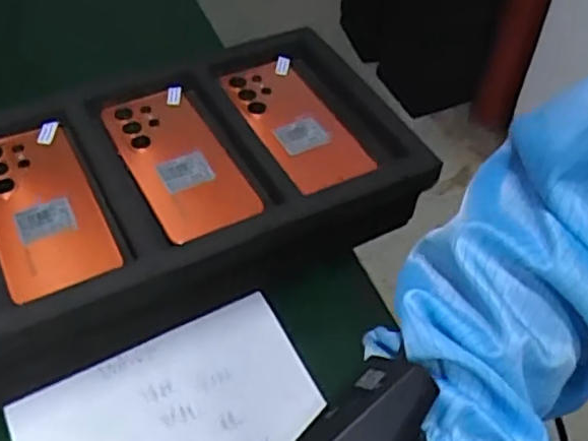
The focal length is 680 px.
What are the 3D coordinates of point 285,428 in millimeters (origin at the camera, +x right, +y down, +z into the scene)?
(-6, 149, 485)

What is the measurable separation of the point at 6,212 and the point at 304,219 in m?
0.220

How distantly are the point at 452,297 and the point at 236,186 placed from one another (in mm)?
267

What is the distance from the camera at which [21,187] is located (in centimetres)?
51.7

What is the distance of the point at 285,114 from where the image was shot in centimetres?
58.9

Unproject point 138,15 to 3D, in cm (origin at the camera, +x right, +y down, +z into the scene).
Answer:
(-22.6, -29.8, 98.8)

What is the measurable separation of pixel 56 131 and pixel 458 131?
4.477 ft

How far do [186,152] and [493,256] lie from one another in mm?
324

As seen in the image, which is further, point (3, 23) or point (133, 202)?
point (3, 23)

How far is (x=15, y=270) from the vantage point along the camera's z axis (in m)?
0.469

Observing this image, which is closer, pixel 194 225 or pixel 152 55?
pixel 194 225

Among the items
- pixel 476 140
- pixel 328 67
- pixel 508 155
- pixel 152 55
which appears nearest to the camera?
pixel 508 155

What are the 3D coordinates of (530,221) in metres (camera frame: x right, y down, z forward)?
(0.099, 0.000, 0.284)

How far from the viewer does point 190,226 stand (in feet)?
1.648

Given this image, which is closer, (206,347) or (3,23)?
(206,347)

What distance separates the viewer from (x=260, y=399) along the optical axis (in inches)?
19.61

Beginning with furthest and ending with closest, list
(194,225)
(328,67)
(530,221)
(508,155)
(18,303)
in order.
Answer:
(328,67), (194,225), (18,303), (508,155), (530,221)

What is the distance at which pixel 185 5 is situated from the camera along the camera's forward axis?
923 mm

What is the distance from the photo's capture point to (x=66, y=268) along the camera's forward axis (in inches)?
18.55

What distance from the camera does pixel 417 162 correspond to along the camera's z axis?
537mm

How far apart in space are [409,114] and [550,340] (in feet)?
5.418

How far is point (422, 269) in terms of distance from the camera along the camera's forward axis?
32.0 centimetres

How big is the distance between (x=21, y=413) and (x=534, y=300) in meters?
0.368
